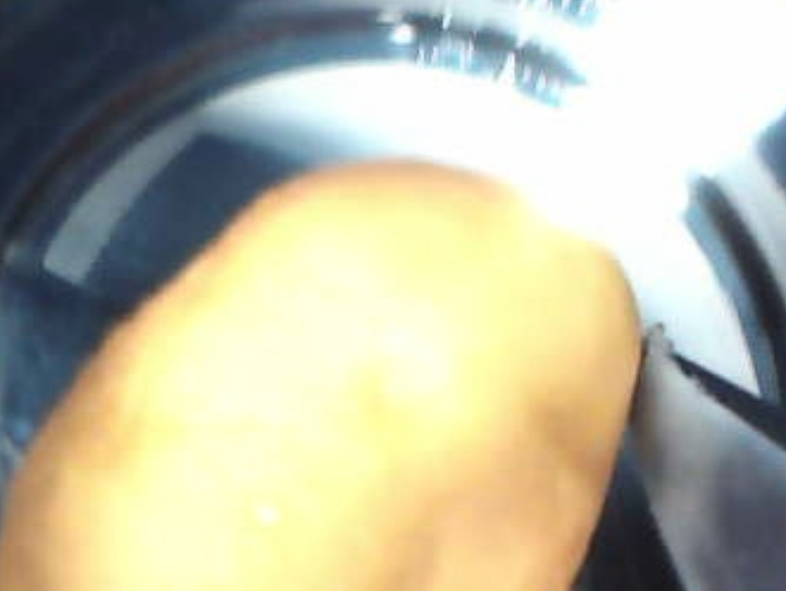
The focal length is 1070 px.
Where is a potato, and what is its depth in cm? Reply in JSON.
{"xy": [315, 437], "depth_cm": 10.0}
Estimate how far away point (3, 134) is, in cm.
17.6
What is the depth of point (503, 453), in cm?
10.4
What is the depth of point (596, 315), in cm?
11.4
